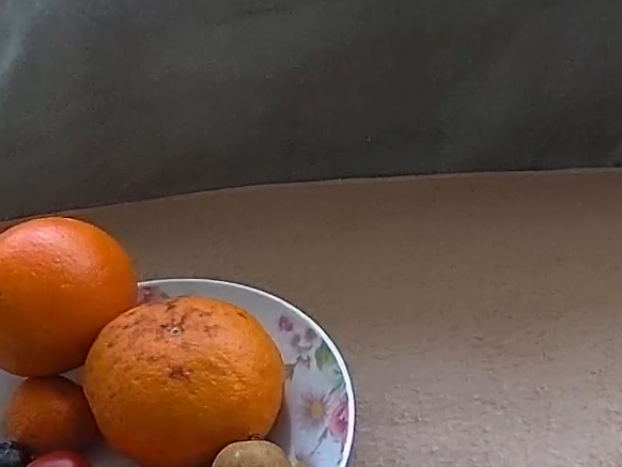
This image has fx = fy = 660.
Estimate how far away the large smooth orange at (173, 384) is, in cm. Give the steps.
Actual span ≈ 6.8 cm
Endpoints: (98, 425), (268, 334)
Apparent span = √((268 − 98)² + (425 − 334)²) = 193 px
Distance = focal length × actual span ÷ apparent span = 660 × 6.8 ÷ 193 = 23.3 cm
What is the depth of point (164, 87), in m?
0.34
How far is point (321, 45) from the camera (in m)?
0.32
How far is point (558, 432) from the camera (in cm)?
23.3
